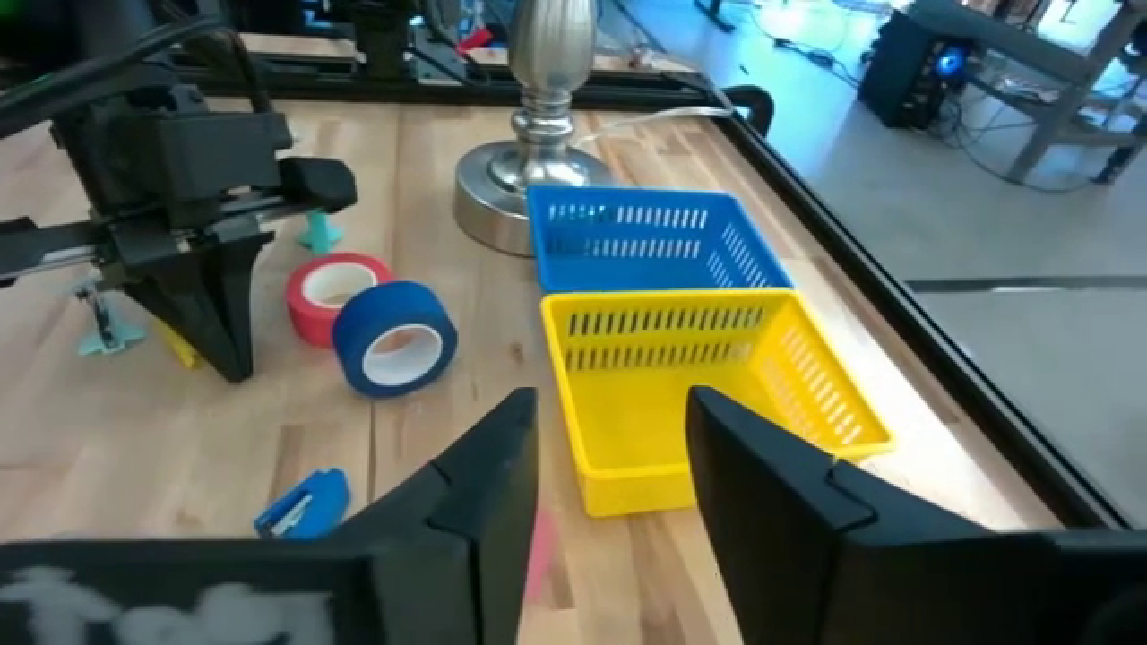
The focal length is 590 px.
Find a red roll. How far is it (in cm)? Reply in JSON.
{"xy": [341, 275], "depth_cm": 36.0}
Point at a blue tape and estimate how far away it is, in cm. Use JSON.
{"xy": [391, 316], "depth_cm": 28.7}
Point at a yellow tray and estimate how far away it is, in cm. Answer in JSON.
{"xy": [642, 343], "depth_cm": 34.0}
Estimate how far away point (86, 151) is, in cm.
25.4
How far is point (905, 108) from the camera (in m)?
3.141
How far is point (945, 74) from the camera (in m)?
3.032
